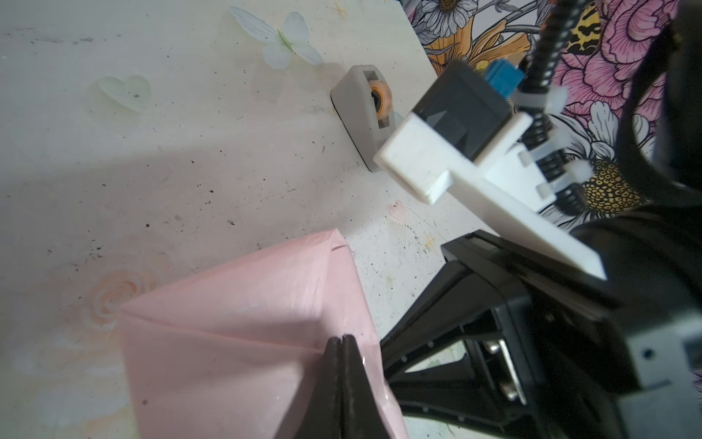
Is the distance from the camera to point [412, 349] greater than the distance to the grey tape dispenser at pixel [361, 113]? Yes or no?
No.
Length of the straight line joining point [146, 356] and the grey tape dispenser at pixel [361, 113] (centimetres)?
29.0
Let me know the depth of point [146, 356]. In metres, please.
0.071
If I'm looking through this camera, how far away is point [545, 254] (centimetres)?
9.9
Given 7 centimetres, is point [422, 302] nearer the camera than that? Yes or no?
No.
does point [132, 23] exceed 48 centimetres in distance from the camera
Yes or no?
No.
